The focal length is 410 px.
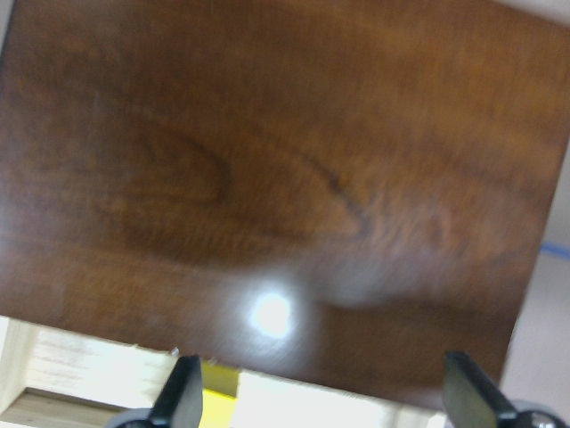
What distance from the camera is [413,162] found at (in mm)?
266

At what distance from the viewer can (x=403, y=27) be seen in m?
0.263

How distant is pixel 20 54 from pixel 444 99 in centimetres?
26.1

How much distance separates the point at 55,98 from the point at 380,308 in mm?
239

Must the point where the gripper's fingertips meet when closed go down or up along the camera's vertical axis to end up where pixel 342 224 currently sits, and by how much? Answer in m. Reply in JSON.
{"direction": "up", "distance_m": 0.051}

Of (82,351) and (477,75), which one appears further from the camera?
(82,351)

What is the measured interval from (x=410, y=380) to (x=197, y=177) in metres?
0.190

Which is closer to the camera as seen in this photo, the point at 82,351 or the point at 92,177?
the point at 92,177

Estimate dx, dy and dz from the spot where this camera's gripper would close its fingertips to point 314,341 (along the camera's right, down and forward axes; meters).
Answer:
(0.005, 0.023, 0.103)

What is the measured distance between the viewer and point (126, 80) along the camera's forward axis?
249 mm

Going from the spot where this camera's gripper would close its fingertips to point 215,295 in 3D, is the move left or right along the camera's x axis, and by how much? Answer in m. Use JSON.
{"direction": "left", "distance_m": 0.058}

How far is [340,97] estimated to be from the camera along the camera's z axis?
26.1 centimetres

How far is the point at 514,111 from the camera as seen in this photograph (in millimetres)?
270

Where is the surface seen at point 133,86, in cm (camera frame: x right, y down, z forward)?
(-9.4, -7.6, 24.9)

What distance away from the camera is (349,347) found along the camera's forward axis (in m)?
0.266

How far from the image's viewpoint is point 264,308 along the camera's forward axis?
10.23 inches

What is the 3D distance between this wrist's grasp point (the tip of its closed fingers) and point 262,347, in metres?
0.107

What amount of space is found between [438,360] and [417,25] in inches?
8.59

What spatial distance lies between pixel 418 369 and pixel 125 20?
28.6 cm

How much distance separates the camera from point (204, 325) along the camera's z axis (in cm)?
25.6

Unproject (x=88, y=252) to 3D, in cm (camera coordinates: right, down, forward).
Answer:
(-12.1, 2.4, 24.9)

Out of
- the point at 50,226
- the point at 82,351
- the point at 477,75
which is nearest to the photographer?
the point at 50,226

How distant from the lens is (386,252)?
0.873ft

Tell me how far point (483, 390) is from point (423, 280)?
0.155m

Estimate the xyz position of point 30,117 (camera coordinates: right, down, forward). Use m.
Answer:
(-0.154, -0.057, 0.244)

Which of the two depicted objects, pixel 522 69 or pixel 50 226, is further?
pixel 522 69

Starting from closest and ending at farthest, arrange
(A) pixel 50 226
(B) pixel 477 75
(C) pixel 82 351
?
(A) pixel 50 226 < (B) pixel 477 75 < (C) pixel 82 351
